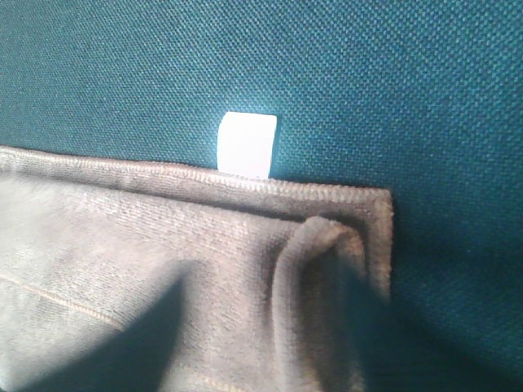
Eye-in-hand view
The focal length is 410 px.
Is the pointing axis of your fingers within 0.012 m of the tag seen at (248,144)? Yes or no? No
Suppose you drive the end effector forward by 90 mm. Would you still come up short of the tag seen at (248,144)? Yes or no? No
